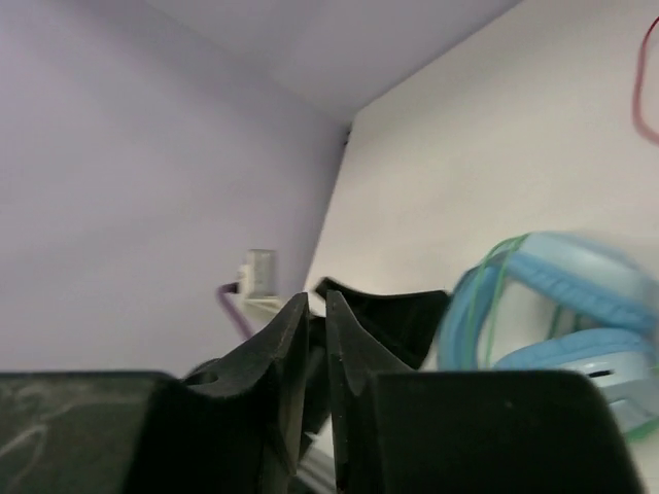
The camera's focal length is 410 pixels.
What's the z-distance of pixel 176,81 from the camera?
=> 822 mm
What's the z-distance of pixel 534,109 from the camera?
=> 497 mm
What's the z-distance of pixel 56,271 from the camera?
=> 677 mm
